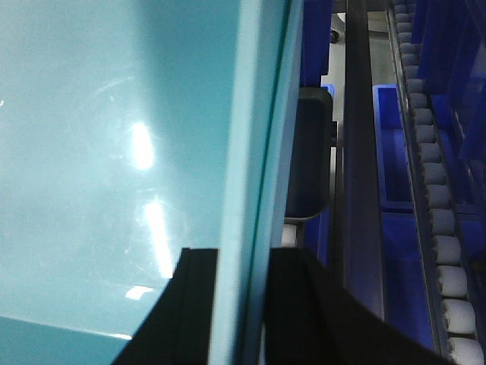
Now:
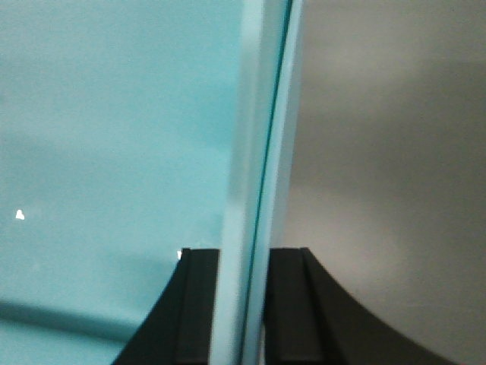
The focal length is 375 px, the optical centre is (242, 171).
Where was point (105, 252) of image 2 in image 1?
[29, 265]
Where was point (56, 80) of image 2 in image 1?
out of view
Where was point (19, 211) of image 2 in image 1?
out of view
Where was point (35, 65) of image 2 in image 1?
out of view
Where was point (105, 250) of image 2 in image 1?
[29, 263]
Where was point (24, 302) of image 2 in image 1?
out of view
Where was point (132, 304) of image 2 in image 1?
[57, 314]
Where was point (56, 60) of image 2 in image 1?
out of view
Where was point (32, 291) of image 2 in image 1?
out of view
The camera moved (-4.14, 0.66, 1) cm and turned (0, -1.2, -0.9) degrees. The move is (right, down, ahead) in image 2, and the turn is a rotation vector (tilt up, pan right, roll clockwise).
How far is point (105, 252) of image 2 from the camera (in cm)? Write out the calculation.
Match in image 1: (29, 265)
Lens distortion: small
Without the rotation = (29, 265) rotated by (0, 1.2, 0.9) degrees = (38, 261)
Disparity in x = 38 - 105 = -67 px
Pixels from centre = 38 - 242 = -204 px
Depth = (focal length · move right - pixels from centre · move ahead) / disparity = (375 · (-4.14) - (-204) · 1) / (-67) = (-1552.5 - (-204)) / (-67) = -1348.5 / (-67) = 20.1 cm
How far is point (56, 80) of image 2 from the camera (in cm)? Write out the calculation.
Match in image 1: out of view, so can't triangulate
Depth ≈ 20.1 cm
